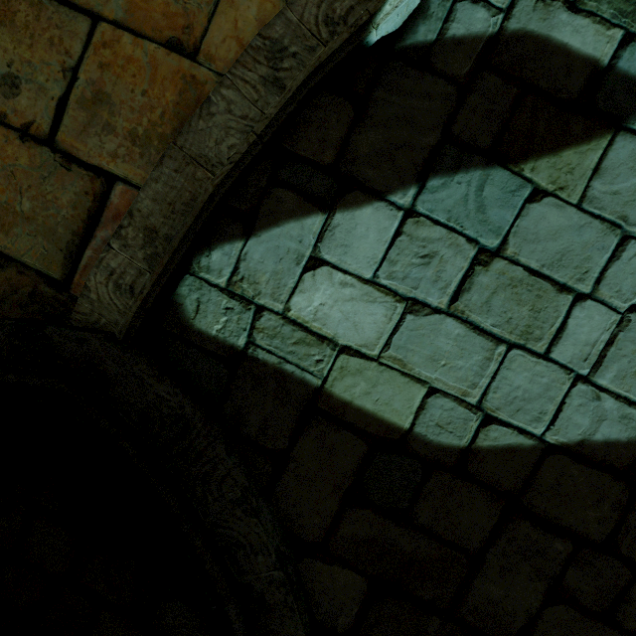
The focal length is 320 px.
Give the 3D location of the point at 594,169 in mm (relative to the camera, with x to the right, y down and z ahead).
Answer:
(1399, -751, 1607)

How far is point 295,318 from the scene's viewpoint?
1754 mm

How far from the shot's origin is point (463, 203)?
166 cm

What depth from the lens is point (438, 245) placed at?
1676mm

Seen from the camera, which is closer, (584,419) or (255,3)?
(255,3)

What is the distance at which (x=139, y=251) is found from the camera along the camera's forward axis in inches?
66.9

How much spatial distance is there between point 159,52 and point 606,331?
2.73 meters

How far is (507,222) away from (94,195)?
2.19 m

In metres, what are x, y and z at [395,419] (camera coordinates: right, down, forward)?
(0.43, 0.57, 1.77)

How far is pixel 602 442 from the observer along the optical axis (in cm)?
170

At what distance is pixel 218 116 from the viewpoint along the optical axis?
1.62 meters

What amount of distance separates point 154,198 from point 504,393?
2.13m

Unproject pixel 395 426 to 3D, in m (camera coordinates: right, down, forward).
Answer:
(0.43, 0.61, 1.77)

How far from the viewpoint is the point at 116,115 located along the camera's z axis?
1.67 m

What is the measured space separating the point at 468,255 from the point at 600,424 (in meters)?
1.15

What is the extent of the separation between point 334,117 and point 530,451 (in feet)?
6.81

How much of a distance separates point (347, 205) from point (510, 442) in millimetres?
1559

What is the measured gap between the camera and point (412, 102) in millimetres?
1635

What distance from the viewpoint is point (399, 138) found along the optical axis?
165 cm
